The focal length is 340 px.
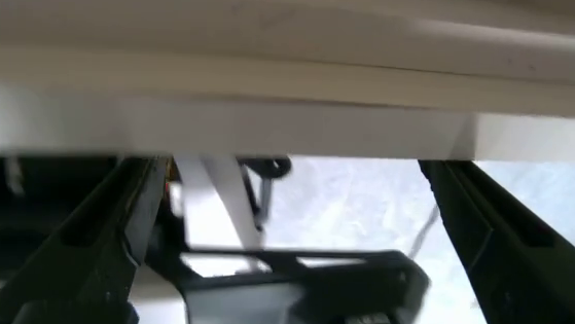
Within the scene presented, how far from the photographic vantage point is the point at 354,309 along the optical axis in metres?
0.289

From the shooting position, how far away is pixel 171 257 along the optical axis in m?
0.288

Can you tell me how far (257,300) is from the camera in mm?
274

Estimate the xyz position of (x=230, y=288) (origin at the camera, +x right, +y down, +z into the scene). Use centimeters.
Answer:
(-4.5, 10.0, 26.5)

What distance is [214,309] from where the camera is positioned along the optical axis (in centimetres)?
26.3

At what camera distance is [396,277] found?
295mm

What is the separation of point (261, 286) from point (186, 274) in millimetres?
62

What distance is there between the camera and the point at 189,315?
25.6cm

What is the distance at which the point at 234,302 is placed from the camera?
268mm

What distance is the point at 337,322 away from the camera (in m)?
0.289

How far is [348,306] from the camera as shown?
11.37 inches

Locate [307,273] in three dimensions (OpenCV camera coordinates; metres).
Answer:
(0.015, 0.092, 0.281)

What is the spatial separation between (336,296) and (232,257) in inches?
3.75

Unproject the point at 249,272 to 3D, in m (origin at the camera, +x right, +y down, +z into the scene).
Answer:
(-0.033, 0.092, 0.282)
